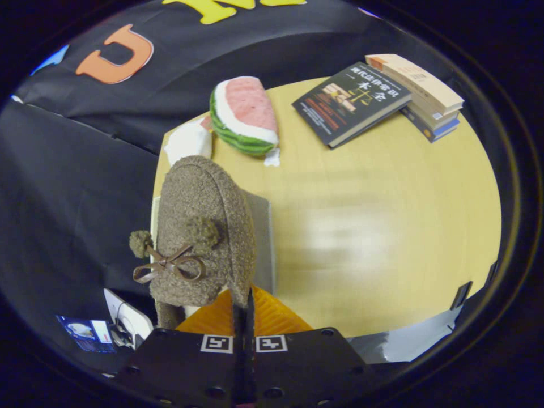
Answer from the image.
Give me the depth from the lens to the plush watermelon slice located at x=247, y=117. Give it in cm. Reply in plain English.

Maybe 35.4cm.

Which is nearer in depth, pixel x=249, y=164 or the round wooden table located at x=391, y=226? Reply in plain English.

Looks like the round wooden table located at x=391, y=226.

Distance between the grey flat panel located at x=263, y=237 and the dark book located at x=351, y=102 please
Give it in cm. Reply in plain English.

Straight line: 38.9cm.

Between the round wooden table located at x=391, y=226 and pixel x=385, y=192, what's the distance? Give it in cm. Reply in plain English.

It's about 8.1cm.

